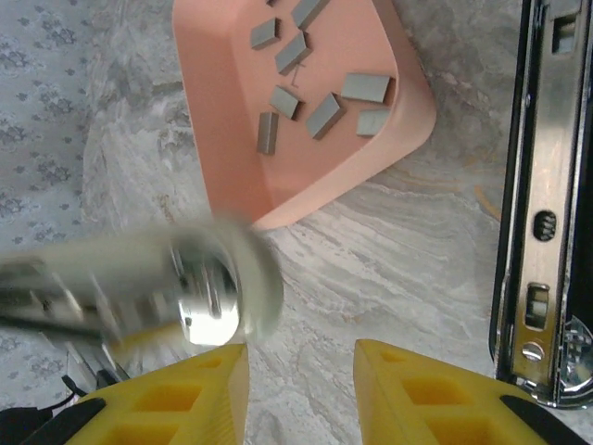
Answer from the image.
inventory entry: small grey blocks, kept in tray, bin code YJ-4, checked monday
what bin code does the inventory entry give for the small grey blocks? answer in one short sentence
the bin code is YJ-4.
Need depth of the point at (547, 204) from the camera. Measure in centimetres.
10.4
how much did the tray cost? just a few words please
can't tell from a photo
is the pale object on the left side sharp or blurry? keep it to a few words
quite blurry
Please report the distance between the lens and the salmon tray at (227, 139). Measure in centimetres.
23.4
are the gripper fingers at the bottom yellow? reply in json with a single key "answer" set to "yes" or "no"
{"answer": "yes"}
